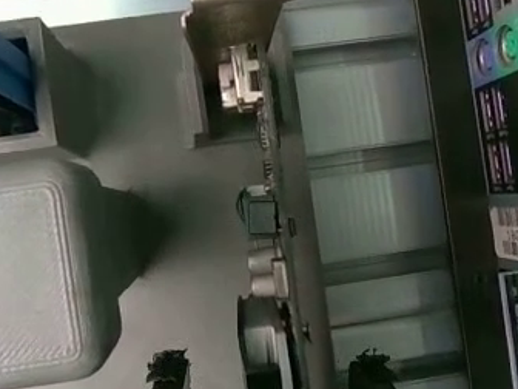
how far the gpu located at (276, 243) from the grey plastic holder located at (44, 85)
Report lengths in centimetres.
Estimated: 8.4 centimetres.

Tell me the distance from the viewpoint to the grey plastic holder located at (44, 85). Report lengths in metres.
That's 0.173 metres.

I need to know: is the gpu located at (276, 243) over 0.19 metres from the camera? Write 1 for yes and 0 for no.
0

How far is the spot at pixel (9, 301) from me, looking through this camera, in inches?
It's roughly 2.9 inches from the lens.

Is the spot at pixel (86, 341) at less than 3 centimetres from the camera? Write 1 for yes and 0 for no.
0

